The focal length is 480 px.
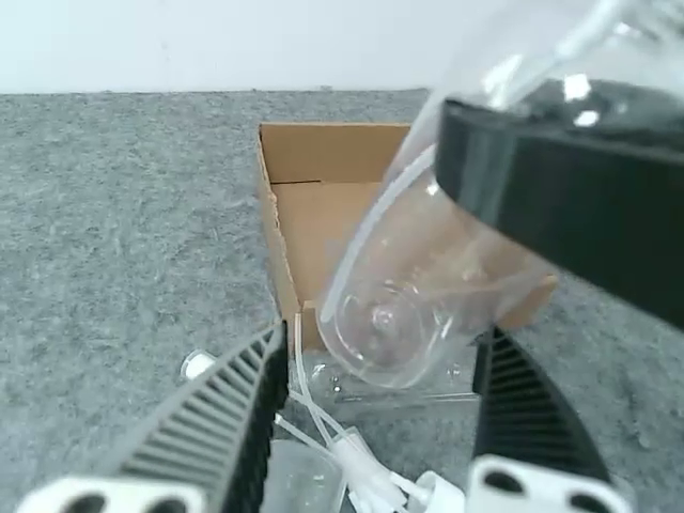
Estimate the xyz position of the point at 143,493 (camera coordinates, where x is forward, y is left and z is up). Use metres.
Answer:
(0.069, 0.028, -0.033)

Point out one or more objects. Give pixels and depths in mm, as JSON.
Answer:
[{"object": "box", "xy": [321, 176], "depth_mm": 373}]

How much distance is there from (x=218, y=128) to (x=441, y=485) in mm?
320

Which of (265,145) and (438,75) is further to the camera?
(438,75)

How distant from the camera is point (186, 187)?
353mm

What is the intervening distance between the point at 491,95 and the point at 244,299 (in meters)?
0.240

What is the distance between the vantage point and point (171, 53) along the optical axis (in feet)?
1.345

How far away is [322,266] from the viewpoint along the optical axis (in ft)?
1.061

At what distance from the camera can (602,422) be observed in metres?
0.283

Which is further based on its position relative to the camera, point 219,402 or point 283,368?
point 283,368

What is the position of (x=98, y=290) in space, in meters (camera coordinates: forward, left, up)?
(0.282, 0.141, -0.018)

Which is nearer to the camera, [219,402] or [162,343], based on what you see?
[219,402]

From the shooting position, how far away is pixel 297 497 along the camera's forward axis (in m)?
0.223

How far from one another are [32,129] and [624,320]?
0.458 m

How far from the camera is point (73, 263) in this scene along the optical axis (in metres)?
0.292

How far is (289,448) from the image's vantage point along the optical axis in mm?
237

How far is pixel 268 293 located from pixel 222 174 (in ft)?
0.391

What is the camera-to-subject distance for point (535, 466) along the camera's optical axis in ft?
0.255
